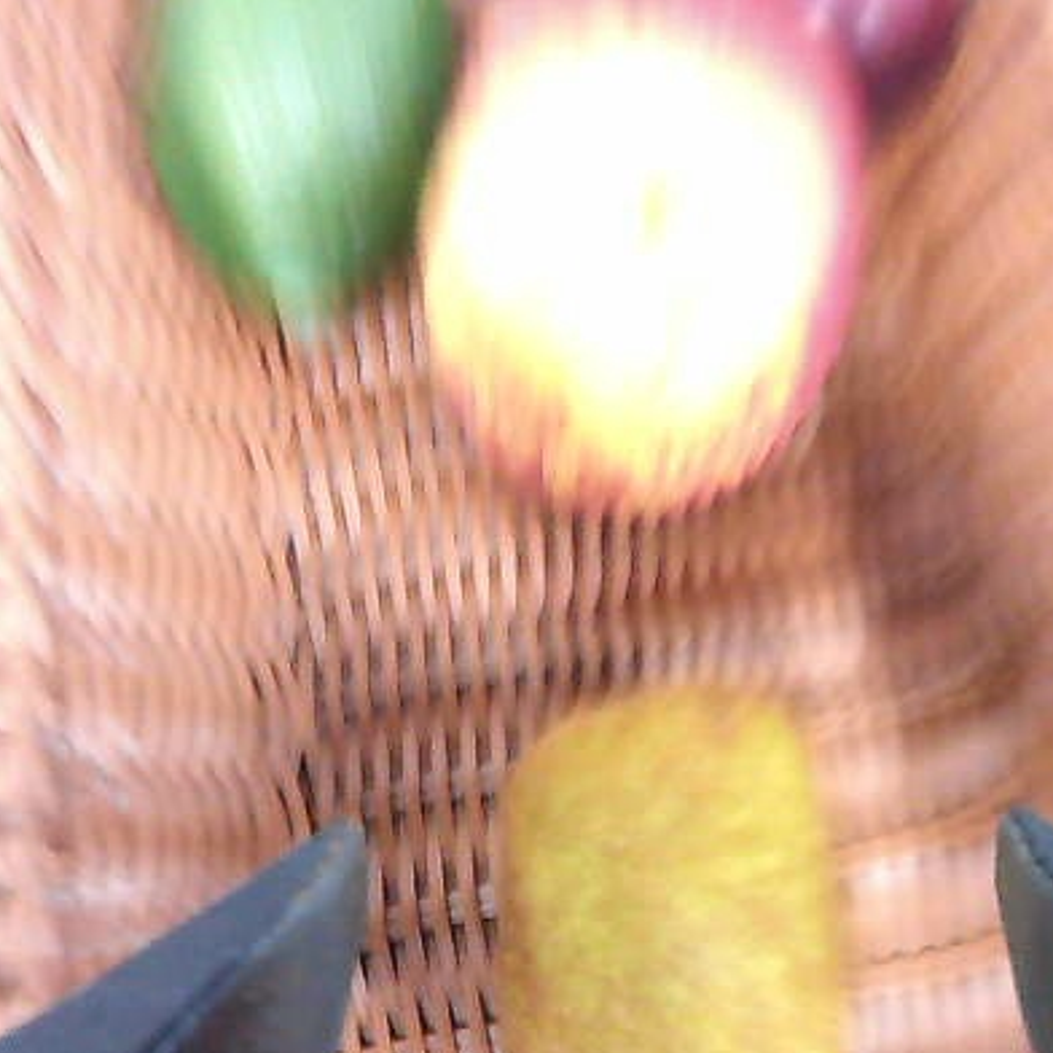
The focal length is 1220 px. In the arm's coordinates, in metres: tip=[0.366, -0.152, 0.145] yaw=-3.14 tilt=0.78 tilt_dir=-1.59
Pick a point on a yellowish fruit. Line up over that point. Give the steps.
Yellowish fruit: at (672, 930)
Where the gripper would land: (688, 925)
Offset right in the picture: about -0.002 m
Offset up in the picture: about -0.001 m
Picture right, in the arm's axes = (cos(yaw), sin(yaw)) = (cos(-3.14), sin(-3.14)) = (-1.000, -0.002)
Picture up, in the arm's axes = (-sin(yaw), cos(yaw)) = (0.002, -1.000)
Move = offset right * picture right + offset up * picture up = -0.002 * (-1.000, -0.002) + (-0.001) * (0.002, -1.000) = (0.002, 0.001) m
Goal = tip + move = (0.366, -0.152) + (0.002, 0.001) = (0.368, -0.151) m
Distance to move = sqrt(0.002^2 + 0.001^2) = 0.002 m
Lined up already (within 0.02 m)? 0.002 < 0.02, so yes
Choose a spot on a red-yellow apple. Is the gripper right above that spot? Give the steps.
Red-yellow apple: at (643, 261)
Where the gripper would land: (688, 925)
Offset right in the picture: about -0.007 m
Offset up in the picture: about 0.093 m
Picture right, in the arm's axes = (cos(yaw), sin(yaw)) = (cos(-3.14), sin(-3.14)) = (-1.000, -0.002)
Picture up, in the arm's axes = (-sin(yaw), cos(yaw)) = (0.002, -1.000)
Move = offset right * picture right + offset up * picture up = -0.007 * (-1.000, -0.002) + 0.093 * (0.002, -1.000) = (0.007, -0.093) m
Goal = tip + move = (0.366, -0.152) + (0.007, -0.093) = (0.373, -0.245) m
Distance to move = sqrt(0.007^2 + (-0.093)^2) = 0.093 m
Lined up (within 0.02 m)? 0.093 >= 0.02, so no
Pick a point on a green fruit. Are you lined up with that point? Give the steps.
Green fruit: at (296, 103)
Where the gripper would land: (688, 925)
Offset right in the picture: about -0.066 m
Offset up in the picture: about 0.132 m
Picture right, in the arm's axes = (cos(yaw), sin(yaw)) = (cos(-3.14), sin(-3.14)) = (-1.000, -0.002)
Picture up, in the arm's axes = (-sin(yaw), cos(yaw)) = (0.002, -1.000)
Move = offset right * picture right + offset up * picture up = -0.066 * (-1.000, -0.002) + 0.132 * (0.002, -1.000) = (0.066, -0.132) m
Goal = tip + move = (0.366, -0.152) + (0.066, -0.132) = (0.432, -0.284) m
Distance to move = sqrt(0.066^2 + (-0.132)^2) = 0.148 m
Lined up (within 0.02 m)? 0.148 >= 0.02, so no
